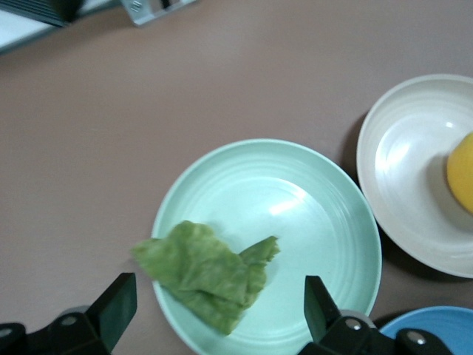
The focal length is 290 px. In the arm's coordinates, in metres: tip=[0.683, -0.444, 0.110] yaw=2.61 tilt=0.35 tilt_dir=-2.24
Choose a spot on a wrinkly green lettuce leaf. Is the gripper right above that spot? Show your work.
Wrinkly green lettuce leaf: pixel (217, 282)
Where the gripper would land: (222, 278)
Gap right in the image ≈ -0.004 m
Gap up in the image ≈ -0.003 m
Image right, in the arm's axes = (cos(yaw), sin(yaw)) = (cos(2.61), sin(2.61)) = (-0.862, 0.507)
Image up, in the arm's axes = (-sin(yaw), cos(yaw)) = (-0.507, -0.862)
Move = gap right × image right + gap up × image up = -0.004 × (-0.862, 0.507) + (-0.003) × (-0.507, -0.862) = (0.005, 0.001) m
Goal = tip + move = (0.683, -0.444) + (0.005, 0.001) = (0.688, -0.443) m
Distance to move = √(0.005² + 0.001²) = 0.005 m
Lined up (within 0.02 m)? 0.005 < 0.02, so yes
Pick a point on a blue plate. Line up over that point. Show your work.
Blue plate: pixel (451, 323)
Where the gripper would land: (222, 278)
Gap right in the image ≈ 0.201 m
Gap up in the image ≈ -0.043 m
Image right, in the arm's axes = (cos(yaw), sin(yaw)) = (cos(2.61), sin(2.61)) = (-0.862, 0.507)
Image up, in the arm's axes = (-sin(yaw), cos(yaw)) = (-0.507, -0.862)
Move = gap right × image right + gap up × image up = 0.201 × (-0.862, 0.507) + (-0.043) × (-0.507, -0.862) = (-0.151, 0.139) m
Goal = tip + move = (0.683, -0.444) + (-0.151, 0.139) = (0.532, -0.305) m
Distance to move = √((-0.151)² + 0.139²) = 0.205 m
Lined up before the move (within 0.02 m)? 0.205 ≥ 0.02, so no
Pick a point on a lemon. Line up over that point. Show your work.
Lemon: pixel (460, 158)
Where the gripper would land: (222, 278)
Gap right in the image ≈ 0.230 m
Gap up in the image ≈ 0.104 m
Image right, in the arm's axes = (cos(yaw), sin(yaw)) = (cos(2.61), sin(2.61)) = (-0.862, 0.507)
Image up, in the arm's axes = (-sin(yaw), cos(yaw)) = (-0.507, -0.862)
Move = gap right × image right + gap up × image up = 0.230 × (-0.862, 0.507) + 0.104 × (-0.507, -0.862) = (-0.251, 0.027) m
Goal = tip + move = (0.683, -0.444) + (-0.251, 0.027) = (0.432, -0.417) m
Distance to move = √((-0.251)² + 0.027²) = 0.252 m
Lined up before the move (within 0.02 m)? 0.252 ≥ 0.02, so no
